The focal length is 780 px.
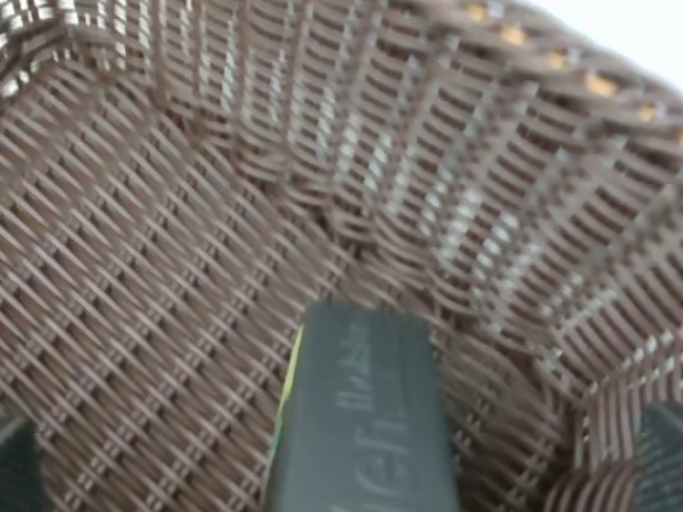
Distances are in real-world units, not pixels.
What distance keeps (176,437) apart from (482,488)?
9.9cm

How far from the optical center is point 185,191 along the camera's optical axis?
0.279 meters

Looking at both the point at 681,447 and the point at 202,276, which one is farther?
the point at 202,276

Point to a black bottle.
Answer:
(359,442)

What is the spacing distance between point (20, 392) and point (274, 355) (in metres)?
0.081

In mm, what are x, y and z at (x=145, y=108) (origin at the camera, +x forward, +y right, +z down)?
(291, -73, -55)

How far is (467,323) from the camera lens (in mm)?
272

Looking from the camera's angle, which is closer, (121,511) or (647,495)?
(647,495)

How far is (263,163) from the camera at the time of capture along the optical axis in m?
0.281

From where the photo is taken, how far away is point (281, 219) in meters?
0.279

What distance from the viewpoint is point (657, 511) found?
0.373ft

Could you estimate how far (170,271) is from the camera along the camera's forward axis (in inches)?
10.54

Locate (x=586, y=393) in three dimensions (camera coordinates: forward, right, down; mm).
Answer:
(265, 81, 46)

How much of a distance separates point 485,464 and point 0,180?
0.192m

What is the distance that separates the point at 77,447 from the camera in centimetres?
24.3

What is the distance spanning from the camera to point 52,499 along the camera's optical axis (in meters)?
0.236

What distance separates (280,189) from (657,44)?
0.160 meters
